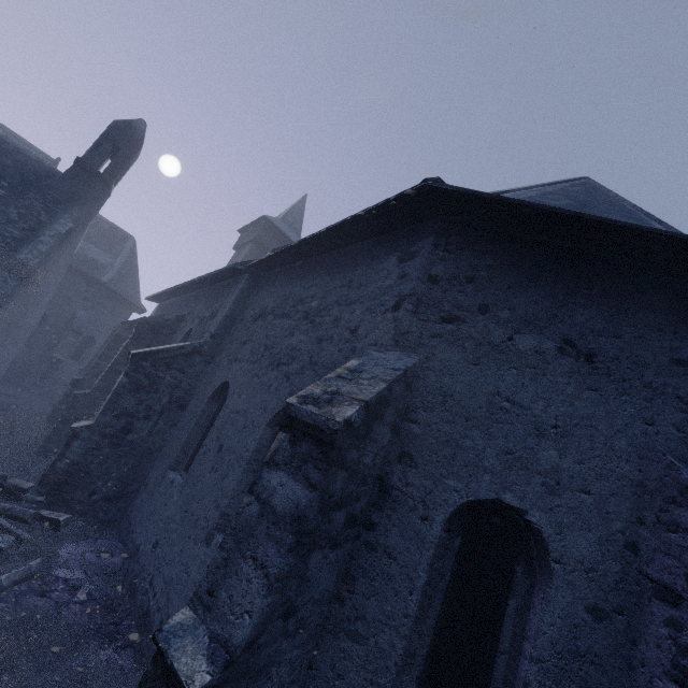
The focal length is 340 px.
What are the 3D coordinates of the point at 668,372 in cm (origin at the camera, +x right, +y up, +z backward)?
(350, -31, -372)

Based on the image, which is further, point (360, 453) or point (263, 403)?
point (263, 403)

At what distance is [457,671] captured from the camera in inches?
123

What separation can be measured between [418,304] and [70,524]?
26.5 feet

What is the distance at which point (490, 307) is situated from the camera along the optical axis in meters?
4.27

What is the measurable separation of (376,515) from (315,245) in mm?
5065

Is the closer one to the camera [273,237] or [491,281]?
[491,281]

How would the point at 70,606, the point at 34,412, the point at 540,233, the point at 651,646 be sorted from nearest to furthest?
the point at 651,646 < the point at 540,233 < the point at 70,606 < the point at 34,412

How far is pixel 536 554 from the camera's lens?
3361 millimetres

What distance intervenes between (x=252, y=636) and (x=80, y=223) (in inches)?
594

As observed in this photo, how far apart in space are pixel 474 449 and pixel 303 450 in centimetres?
192

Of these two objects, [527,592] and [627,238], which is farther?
[627,238]

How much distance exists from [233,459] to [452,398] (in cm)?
362

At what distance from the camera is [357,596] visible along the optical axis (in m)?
3.37

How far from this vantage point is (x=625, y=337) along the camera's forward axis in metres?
3.92

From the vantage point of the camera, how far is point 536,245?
450cm

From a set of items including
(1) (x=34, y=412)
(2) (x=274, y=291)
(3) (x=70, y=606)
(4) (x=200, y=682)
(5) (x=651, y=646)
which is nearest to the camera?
(4) (x=200, y=682)

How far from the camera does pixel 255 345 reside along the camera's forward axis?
7312 mm

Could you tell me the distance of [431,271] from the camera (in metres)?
4.57

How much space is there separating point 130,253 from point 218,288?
746 inches

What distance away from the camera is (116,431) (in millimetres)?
7578

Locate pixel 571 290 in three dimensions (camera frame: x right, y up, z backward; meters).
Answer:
(2.78, 0.65, -4.21)

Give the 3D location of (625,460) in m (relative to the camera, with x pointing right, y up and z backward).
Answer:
(2.84, -1.18, -3.47)
